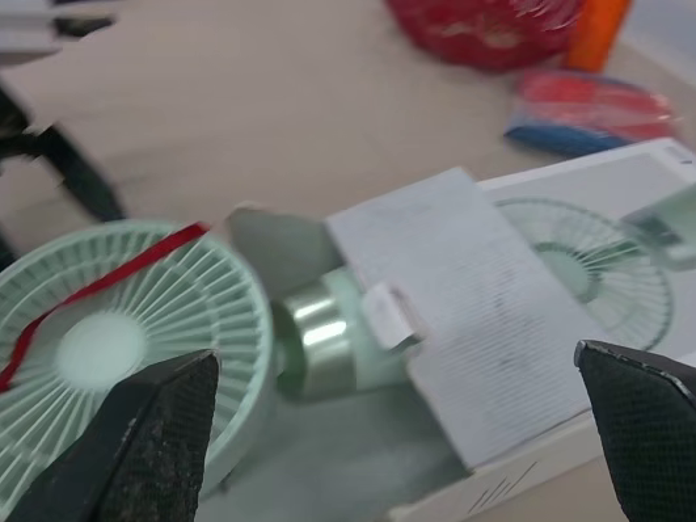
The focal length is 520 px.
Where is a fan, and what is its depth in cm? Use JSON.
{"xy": [602, 265], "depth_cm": 24.7}
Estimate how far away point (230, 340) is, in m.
0.203
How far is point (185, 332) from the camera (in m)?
0.208
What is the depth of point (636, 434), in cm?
8.0
